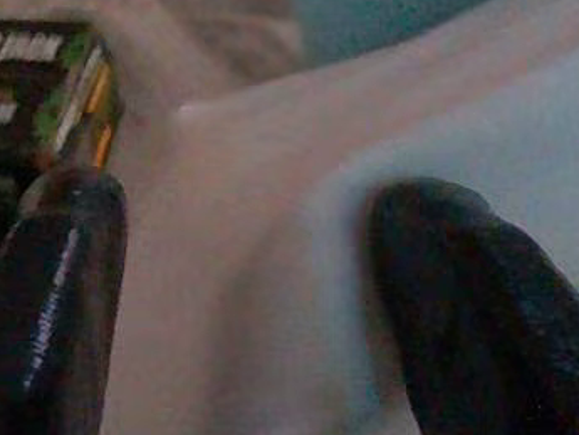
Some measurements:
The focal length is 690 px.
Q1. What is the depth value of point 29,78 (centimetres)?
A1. Its depth is about 75 cm.

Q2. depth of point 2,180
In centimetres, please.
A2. Somewhere near 76 cm.

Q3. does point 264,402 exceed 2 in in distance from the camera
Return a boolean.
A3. True

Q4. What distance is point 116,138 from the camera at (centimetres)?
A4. About 88 cm from the camera.

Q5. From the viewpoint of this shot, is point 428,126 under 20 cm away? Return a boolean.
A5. True

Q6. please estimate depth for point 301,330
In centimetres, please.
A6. Somewhere near 9 cm.

